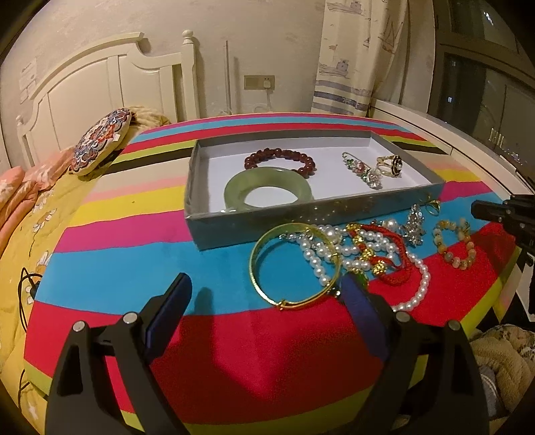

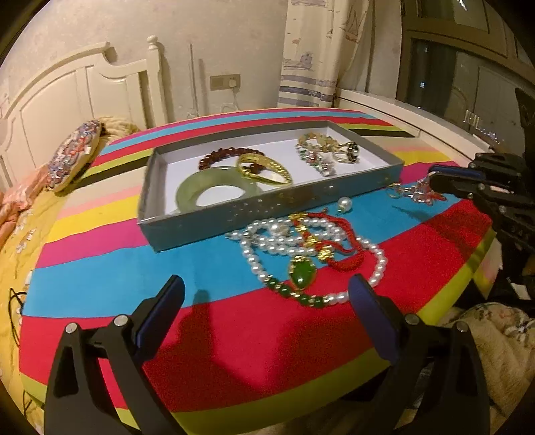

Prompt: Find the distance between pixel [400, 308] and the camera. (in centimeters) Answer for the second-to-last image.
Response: 11

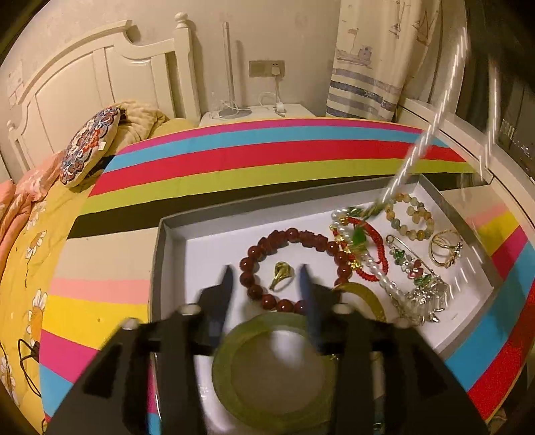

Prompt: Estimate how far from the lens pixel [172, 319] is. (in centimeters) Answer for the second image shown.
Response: 9

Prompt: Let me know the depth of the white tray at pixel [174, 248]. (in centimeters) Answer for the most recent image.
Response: 16

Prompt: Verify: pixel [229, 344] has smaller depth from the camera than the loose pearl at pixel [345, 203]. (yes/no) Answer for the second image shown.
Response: yes

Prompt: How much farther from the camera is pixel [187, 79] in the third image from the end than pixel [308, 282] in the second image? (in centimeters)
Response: 70

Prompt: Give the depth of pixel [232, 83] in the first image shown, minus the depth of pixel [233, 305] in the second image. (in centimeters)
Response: 83

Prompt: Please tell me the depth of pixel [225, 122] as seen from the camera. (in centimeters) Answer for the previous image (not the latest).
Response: 42

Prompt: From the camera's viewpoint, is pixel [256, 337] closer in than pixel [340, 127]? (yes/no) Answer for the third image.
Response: yes

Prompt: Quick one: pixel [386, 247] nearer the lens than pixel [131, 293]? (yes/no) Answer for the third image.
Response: no

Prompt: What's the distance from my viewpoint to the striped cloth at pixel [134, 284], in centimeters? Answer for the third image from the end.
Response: 13

